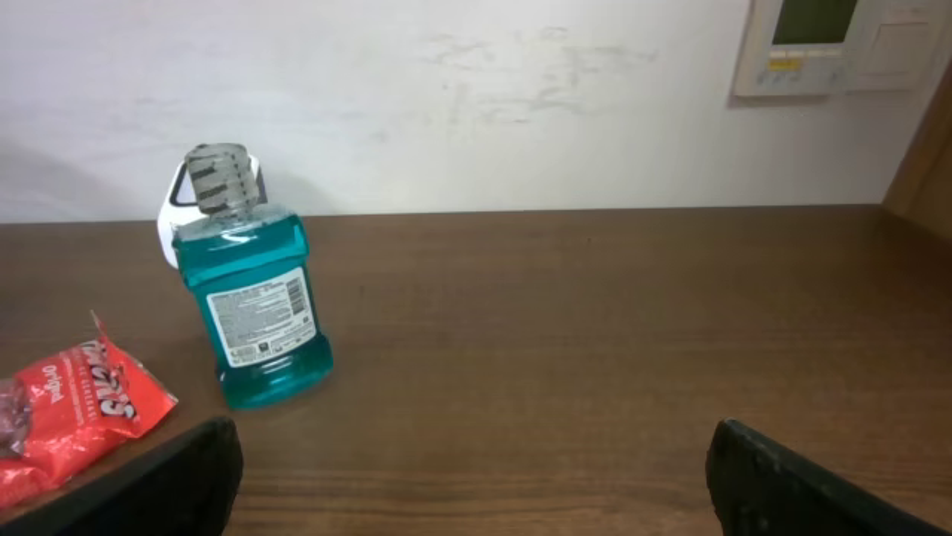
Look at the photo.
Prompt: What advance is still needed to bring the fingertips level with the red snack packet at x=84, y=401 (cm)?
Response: 16.1cm

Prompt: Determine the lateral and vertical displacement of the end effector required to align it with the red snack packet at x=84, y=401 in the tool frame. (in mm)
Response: left by 242mm, then down by 128mm

